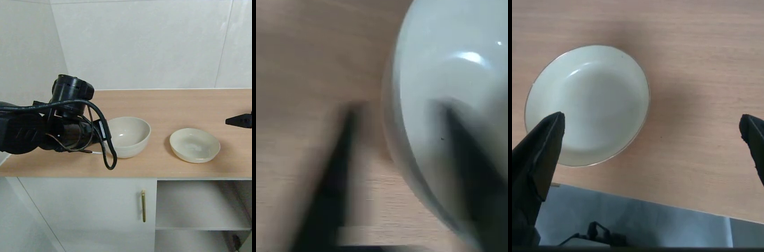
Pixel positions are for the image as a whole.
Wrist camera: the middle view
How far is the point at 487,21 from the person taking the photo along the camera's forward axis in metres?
0.151

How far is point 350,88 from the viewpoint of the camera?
0.164m

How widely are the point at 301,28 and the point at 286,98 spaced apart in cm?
4.1

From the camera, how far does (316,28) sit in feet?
0.536

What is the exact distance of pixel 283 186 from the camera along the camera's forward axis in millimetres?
142

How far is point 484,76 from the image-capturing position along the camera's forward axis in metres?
0.170

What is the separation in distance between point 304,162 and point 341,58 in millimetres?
62

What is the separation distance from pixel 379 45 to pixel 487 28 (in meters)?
0.062

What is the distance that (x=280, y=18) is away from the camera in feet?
0.516

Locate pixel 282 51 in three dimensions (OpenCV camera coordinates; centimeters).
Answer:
(-5.3, -4.0, 15.4)

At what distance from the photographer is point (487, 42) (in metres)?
0.160

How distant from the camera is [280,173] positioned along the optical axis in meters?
0.143

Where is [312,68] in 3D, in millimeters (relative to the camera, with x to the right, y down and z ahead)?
(-38, -31, 158)

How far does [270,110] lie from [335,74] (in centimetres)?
4.0

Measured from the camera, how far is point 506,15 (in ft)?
0.487

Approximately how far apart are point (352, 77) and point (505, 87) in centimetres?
9.1

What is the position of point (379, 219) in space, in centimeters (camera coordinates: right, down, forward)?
(-0.1, 5.0, 15.6)

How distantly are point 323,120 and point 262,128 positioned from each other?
0.100 feet
